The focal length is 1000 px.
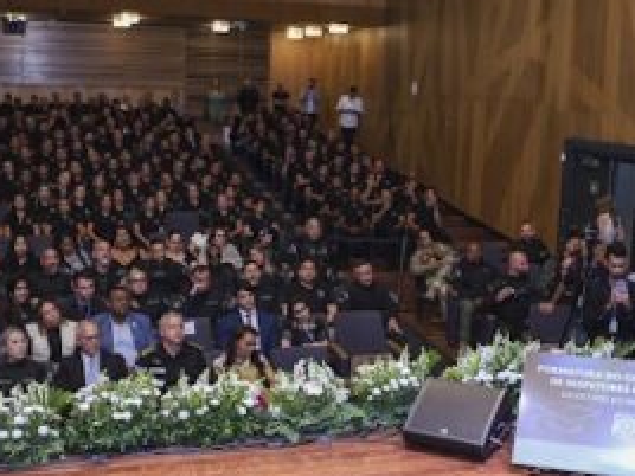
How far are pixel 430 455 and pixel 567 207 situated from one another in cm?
657

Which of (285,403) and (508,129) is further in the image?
(508,129)

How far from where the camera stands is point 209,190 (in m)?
10.8

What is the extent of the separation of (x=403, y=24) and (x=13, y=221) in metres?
7.11

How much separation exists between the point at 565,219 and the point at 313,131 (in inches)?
228

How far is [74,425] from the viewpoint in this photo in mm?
3956

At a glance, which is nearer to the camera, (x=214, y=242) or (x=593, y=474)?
(x=593, y=474)

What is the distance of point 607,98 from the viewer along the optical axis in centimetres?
952

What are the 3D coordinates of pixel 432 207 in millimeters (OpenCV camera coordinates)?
(1179, -315, 10103)

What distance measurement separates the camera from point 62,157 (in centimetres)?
1155

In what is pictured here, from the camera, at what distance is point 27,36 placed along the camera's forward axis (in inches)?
756

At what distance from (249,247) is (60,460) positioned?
4956 mm

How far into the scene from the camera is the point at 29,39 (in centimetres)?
1927

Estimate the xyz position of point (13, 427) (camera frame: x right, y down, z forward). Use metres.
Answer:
(-1.16, 0.72, 3.86)

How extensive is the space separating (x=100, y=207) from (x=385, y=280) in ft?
9.42

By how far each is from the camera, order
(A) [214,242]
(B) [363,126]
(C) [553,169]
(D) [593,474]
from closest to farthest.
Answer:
(D) [593,474], (A) [214,242], (C) [553,169], (B) [363,126]

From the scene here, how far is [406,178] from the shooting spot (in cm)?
1220

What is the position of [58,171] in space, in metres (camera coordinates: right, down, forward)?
(-2.94, -0.76, 11.42)

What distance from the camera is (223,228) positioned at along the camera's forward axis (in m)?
9.43

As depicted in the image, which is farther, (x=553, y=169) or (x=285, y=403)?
(x=553, y=169)

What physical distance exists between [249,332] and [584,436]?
2.33 m

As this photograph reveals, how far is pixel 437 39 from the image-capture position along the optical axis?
13096 millimetres

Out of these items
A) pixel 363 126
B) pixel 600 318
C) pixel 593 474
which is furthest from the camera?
pixel 363 126
